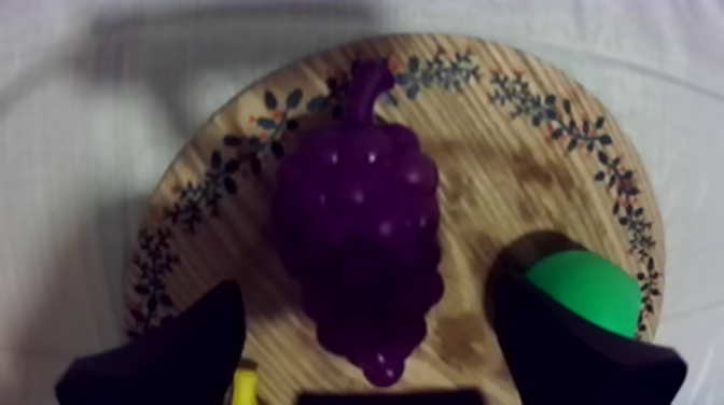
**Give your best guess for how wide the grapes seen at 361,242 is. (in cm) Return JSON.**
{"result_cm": 6.2}

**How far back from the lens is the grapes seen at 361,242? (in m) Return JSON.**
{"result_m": 0.145}

